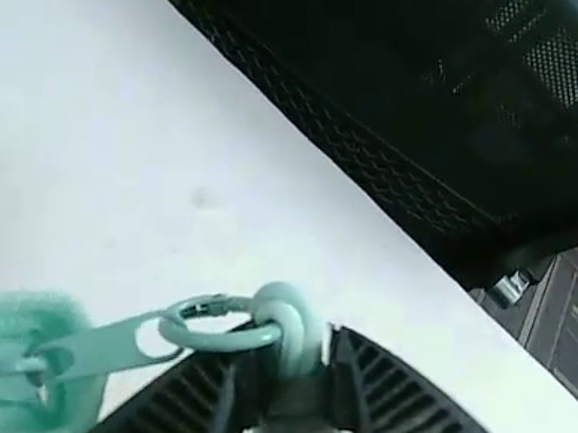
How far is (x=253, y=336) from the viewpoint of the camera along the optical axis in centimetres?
12.5

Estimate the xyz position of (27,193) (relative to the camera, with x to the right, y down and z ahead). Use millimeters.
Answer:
(-130, -11, 345)

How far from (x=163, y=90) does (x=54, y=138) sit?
7.9cm

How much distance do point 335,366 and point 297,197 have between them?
0.307 metres

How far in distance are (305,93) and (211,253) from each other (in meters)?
0.265

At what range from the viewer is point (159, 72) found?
1.391ft

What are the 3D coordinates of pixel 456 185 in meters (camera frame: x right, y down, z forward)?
(0.146, -0.027, 0.583)

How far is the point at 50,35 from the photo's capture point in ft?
1.309

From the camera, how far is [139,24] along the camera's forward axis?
43.6 centimetres

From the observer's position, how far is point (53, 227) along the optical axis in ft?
1.123

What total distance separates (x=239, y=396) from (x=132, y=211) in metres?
0.263

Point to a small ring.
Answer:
(209, 320)

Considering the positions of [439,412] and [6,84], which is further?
[6,84]

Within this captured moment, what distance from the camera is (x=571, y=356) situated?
1.482 m

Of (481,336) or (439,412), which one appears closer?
(439,412)

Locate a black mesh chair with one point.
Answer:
[457, 54]

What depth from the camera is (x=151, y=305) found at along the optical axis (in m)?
0.347

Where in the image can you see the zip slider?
(32,368)

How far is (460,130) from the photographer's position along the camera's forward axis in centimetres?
54.7

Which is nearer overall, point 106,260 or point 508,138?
point 106,260
